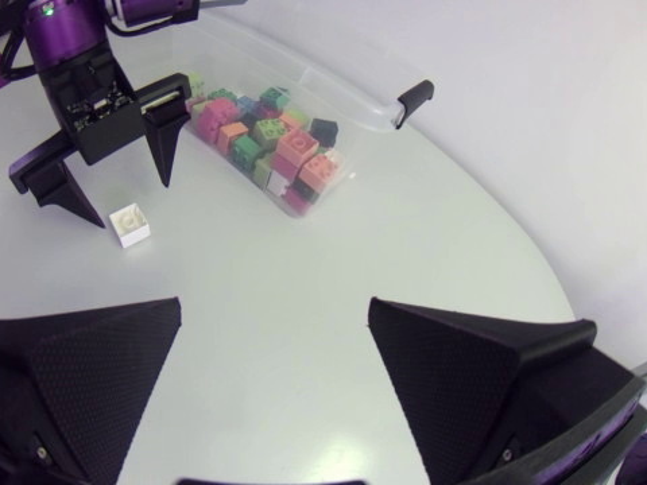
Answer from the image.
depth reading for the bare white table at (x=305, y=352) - 27.8 cm
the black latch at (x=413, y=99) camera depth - 23.5 cm
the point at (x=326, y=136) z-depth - 24.9 cm
